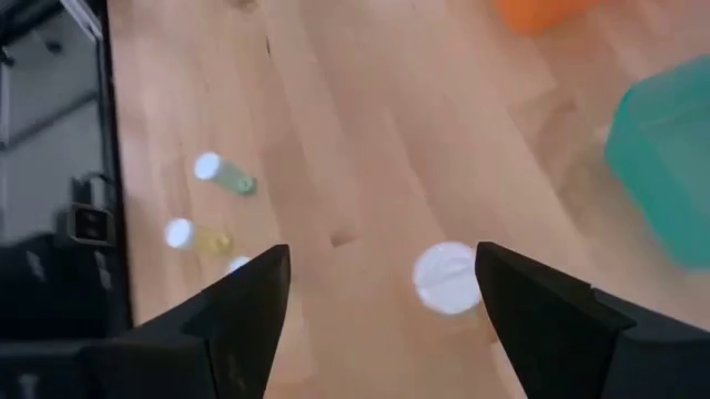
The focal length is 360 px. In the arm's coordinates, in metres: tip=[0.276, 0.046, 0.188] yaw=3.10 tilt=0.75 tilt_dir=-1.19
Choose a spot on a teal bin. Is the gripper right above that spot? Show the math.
Teal bin: pixel (679, 217)
Going straight down, the gripper lands at: (446, 288)
Gap right in the picture ≈ 0.139 m
Gap up in the picture ≈ 0.041 m
Picture right, in the arm's axes = (cos(yaw), sin(yaw)) = (cos(3.10), sin(3.10)) = (-0.999, 0.042)
Picture up, in the arm's axes = (-sin(yaw), cos(yaw)) = (-0.042, -0.999)
Move = gap right × picture right + gap up × picture up = 0.139 × (-0.999, 0.042) + 0.041 × (-0.042, -0.999) = (-0.141, -0.035) m
Target = tip + move = (0.276, 0.046) + (-0.141, -0.035) = (0.135, 0.011) m
Length of the move = √((-0.141)² + (-0.035)²) = 0.145 m
Lined up (within 0.02 m)? 0.145 ≥ 0.02, so no
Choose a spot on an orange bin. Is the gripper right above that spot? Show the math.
Orange bin: pixel (526, 20)
Going straight down, the gripper lands at: (446, 288)
Gap right in the picture ≈ 0.080 m
Gap up in the picture ≈ 0.229 m
Picture right, in the arm's axes = (cos(yaw), sin(yaw)) = (cos(3.10), sin(3.10)) = (-0.999, 0.042)
Picture up, in the arm's axes = (-sin(yaw), cos(yaw)) = (-0.042, -0.999)
Move = gap right × picture right + gap up × picture up = 0.080 × (-0.999, 0.042) + 0.229 × (-0.042, -0.999) = (-0.090, -0.225) m
Target = tip + move = (0.276, 0.046) + (-0.090, -0.225) = (0.186, -0.179) m
Length of the move = √((-0.090)² + (-0.225)²) = 0.242 m
Lined up (within 0.02 m)? 0.242 ≥ 0.02, so no
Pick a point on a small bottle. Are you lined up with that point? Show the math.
Small bottle: pixel (215, 171)
Going straight down, the gripper lands at: (446, 288)
Gap right in the picture ≈ -0.193 m
Gap up in the picture ≈ 0.105 m
Picture right, in the arm's axes = (cos(yaw), sin(yaw)) = (cos(3.10), sin(3.10)) = (-0.999, 0.042)
Picture up, in the arm's axes = (-sin(yaw), cos(yaw)) = (-0.042, -0.999)
Move = gap right × picture right + gap up × picture up = -0.193 × (-0.999, 0.042) + 0.105 × (-0.042, -0.999) = (0.188, -0.113) m
Target = tip + move = (0.276, 0.046) + (0.188, -0.113) = (0.464, -0.067) m
Length of the move = √(0.188² + (-0.113)²) = 0.219 m
Lined up (within 0.02 m)? 0.219 ≥ 0.02, so no
